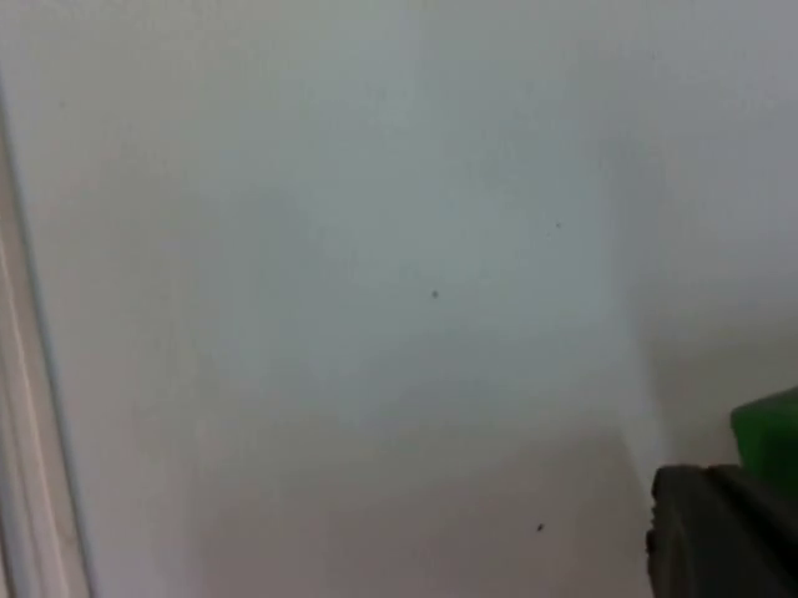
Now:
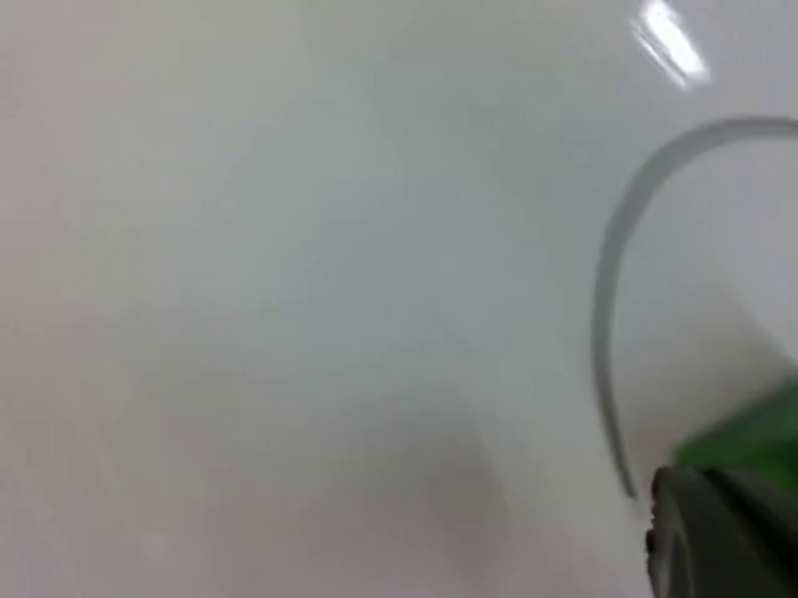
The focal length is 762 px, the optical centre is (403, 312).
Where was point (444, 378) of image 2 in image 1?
out of view
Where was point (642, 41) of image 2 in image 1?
out of view
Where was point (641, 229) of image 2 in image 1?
out of view
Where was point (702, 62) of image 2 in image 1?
out of view
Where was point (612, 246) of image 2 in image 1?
out of view
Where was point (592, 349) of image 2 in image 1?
out of view
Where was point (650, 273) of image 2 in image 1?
out of view
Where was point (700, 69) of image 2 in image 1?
out of view
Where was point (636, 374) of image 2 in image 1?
out of view
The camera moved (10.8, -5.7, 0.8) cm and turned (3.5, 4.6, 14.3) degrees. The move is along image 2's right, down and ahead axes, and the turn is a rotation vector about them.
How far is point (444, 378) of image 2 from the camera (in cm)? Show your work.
Match in image 1: out of view, so can't triangulate
Estimated depth ≈ 17.8 cm
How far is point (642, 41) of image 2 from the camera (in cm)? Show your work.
Match in image 1: out of view, so can't triangulate
Estimated depth ≈ 21.8 cm
